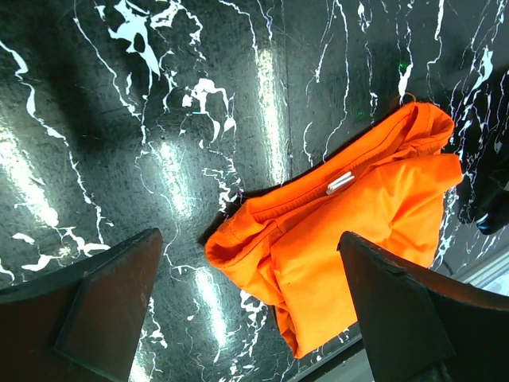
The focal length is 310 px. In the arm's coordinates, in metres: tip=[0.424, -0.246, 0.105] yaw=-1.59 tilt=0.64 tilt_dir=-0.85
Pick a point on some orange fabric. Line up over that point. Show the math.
Orange fabric: pixel (276, 246)
Spot straight below the gripper: (191, 171)
Error right in the image ≈ 0.055 m
Error up in the image ≈ -0.063 m
Image right, in the arm's axes = (cos(yaw), sin(yaw)) = (cos(-1.59), sin(-1.59)) = (-0.019, -1.000)
Image up, in the arm's axes = (-sin(yaw), cos(yaw)) = (1.000, -0.019)
Move = error right × image right + error up × image up = 0.055 × (-0.019, -1.000) + (-0.063) × (1.000, -0.019) = (-0.064, -0.054) m
New position = tip + move = (0.424, -0.246) + (-0.064, -0.054) = (0.360, -0.300) m
Length of the move = √((-0.064)² + (-0.054)²) = 0.084 m
Lined up before moving (within 0.02 m)? 0.084 ≥ 0.02, so no
